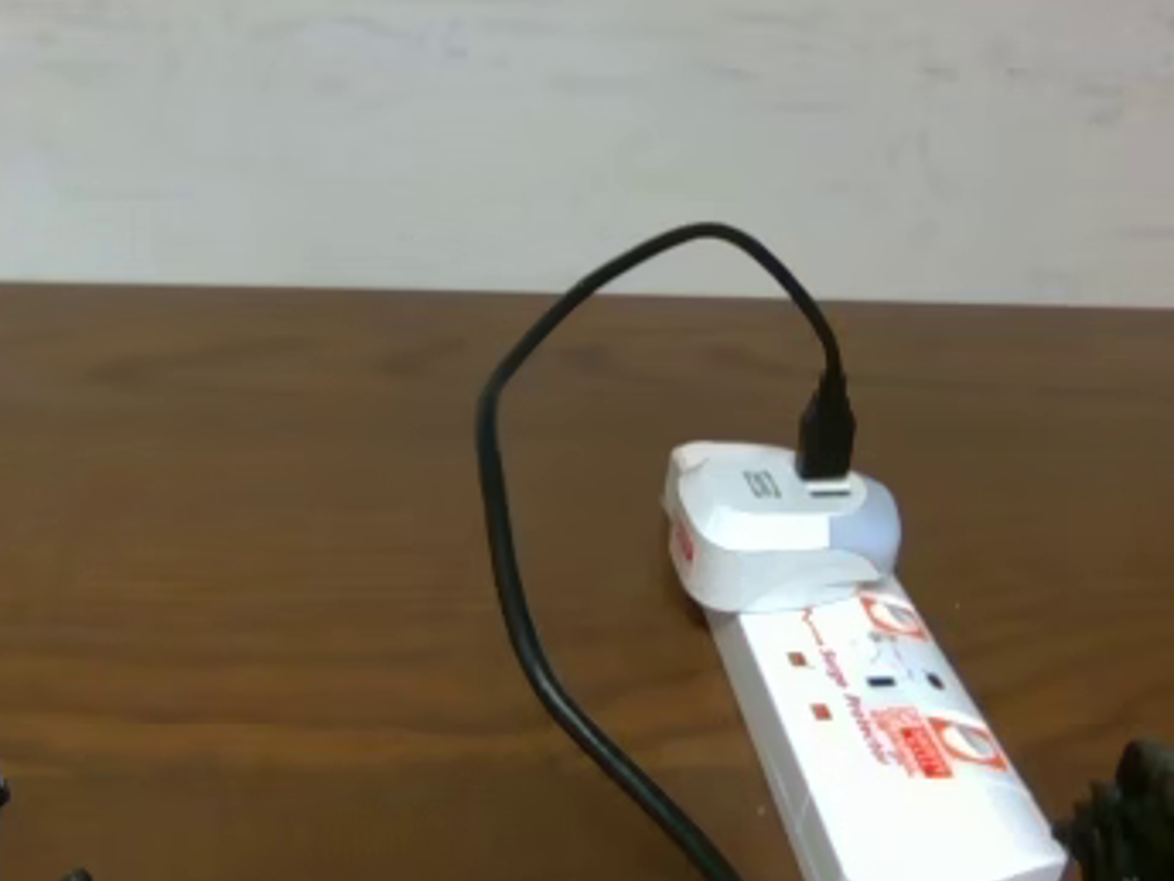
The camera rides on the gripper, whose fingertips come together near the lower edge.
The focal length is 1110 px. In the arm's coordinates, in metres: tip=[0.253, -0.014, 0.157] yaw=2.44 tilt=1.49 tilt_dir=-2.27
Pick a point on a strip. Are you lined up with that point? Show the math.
Strip: pixel (882, 752)
Spot straight below the gripper: below the picture
Error right in the picture ≈ 0.106 m
Error up in the picture ≈ 0.159 m
Picture right, in the arm's axes = (cos(yaw), sin(yaw)) = (cos(2.44), sin(2.44)) = (-0.764, 0.645)
Picture up, in the arm's axes = (-sin(yaw), cos(yaw)) = (-0.645, -0.764)
Move = error right × picture right + error up × picture up = 0.106 × (-0.764, 0.645) + 0.159 × (-0.645, -0.764) = (-0.184, -0.053) m
Target = tip + move = (0.253, -0.014) + (-0.184, -0.053) = (0.069, -0.067) m
Distance to move = √((-0.184)² + (-0.053)²) = 0.191 m
Lined up (within 0.02 m)? 0.191 ≥ 0.02, so no
